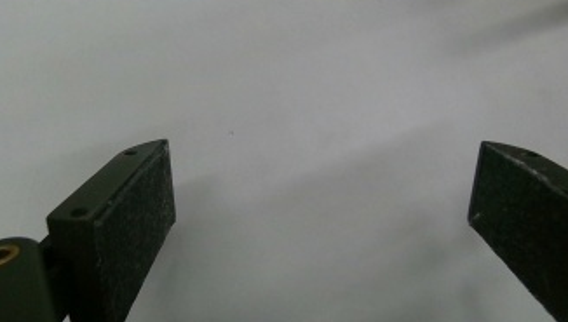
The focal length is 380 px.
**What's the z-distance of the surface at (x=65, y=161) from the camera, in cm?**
11.5

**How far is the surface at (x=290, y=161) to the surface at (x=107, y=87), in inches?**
2.5

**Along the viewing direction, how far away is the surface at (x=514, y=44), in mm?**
131

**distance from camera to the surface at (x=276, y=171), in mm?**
115

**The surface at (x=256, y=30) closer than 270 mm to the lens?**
Yes.

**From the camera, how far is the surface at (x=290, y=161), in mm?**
116

